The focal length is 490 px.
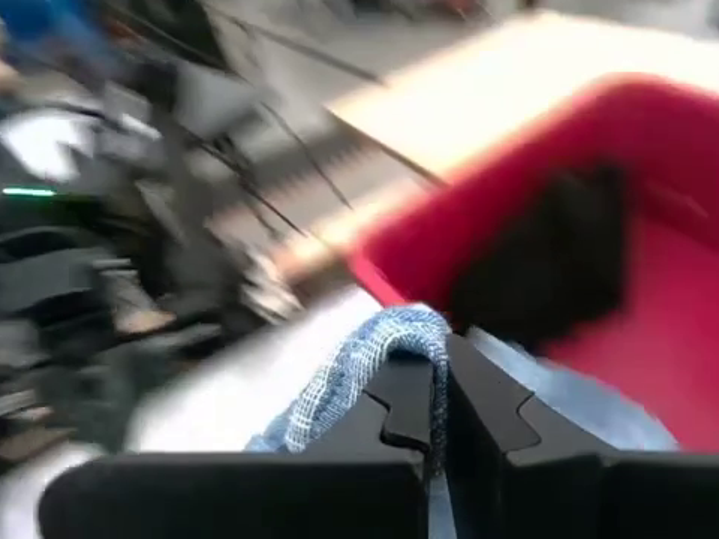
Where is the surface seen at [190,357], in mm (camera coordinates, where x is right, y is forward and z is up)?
(-240, 707, -126)

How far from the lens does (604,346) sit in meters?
0.567

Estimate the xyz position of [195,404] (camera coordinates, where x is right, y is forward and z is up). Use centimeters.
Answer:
(-21.9, 66.2, -18.2)

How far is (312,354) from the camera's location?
0.682 meters

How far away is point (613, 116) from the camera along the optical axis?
0.590m

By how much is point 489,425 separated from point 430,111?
41.75 inches

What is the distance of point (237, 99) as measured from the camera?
1.085m

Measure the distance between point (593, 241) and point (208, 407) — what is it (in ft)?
1.724

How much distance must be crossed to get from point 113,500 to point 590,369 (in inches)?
23.55

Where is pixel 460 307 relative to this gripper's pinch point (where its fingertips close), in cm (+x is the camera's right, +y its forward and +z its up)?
(10.3, 45.7, -2.6)

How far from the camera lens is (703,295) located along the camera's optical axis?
1.906ft

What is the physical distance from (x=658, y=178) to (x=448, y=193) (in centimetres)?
31.1

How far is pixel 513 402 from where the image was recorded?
0.233 feet

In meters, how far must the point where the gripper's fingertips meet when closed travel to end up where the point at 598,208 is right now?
0.480

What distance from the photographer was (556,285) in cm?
54.4

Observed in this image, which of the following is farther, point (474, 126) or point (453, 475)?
point (474, 126)

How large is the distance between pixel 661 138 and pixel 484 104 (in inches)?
19.44

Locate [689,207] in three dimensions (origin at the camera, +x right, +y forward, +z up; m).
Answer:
(0.428, 0.605, 0.081)

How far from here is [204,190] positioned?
639mm

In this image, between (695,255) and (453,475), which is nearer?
(453,475)

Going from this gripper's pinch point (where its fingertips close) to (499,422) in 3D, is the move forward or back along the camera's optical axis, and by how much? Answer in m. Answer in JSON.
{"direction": "back", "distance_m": 0.043}

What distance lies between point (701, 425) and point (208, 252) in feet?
1.975

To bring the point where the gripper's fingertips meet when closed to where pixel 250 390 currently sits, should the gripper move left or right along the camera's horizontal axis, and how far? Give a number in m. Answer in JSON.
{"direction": "left", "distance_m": 0.161}

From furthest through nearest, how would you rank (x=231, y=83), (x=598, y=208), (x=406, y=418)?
(x=231, y=83) → (x=598, y=208) → (x=406, y=418)

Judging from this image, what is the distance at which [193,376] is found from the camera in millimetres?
700

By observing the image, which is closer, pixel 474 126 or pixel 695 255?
pixel 695 255

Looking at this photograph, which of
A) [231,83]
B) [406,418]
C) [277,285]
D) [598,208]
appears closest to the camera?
[406,418]
